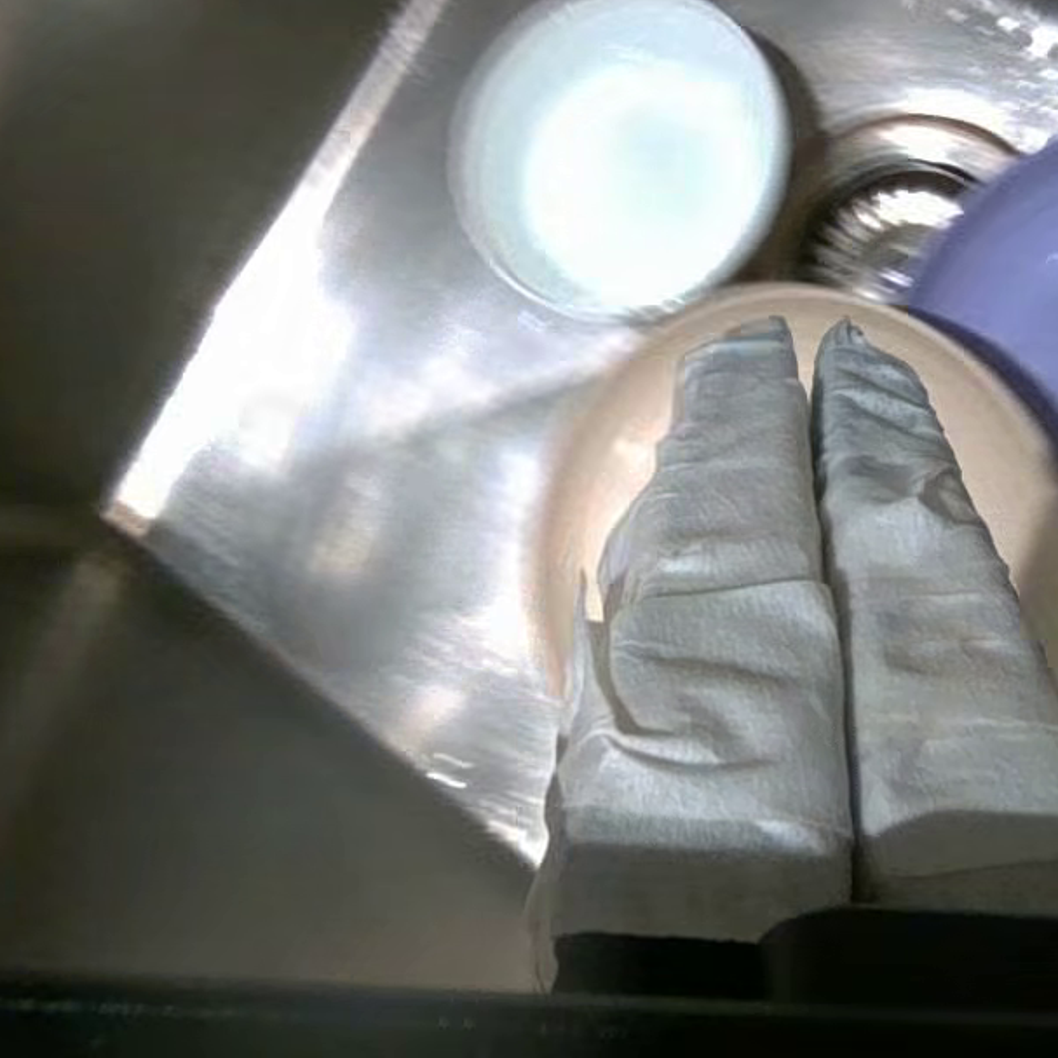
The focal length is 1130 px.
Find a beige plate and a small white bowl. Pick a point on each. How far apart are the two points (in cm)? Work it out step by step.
Beige plate: pixel (603, 467), depth ≈ 39.1 cm
Small white bowl: pixel (619, 122), depth ≈ 39.7 cm
Difference in the image plane ≈ 12.2 cm
Depth difference = 39.7 − 39.1 = 0.6 cm
Straight-line distance = √(difference in the image plane² + depth difference²) = √(12.2² + 0.6²) = 12.2 cm
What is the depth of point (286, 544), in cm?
46.5
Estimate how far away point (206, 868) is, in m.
0.34
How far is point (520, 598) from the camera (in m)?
0.44
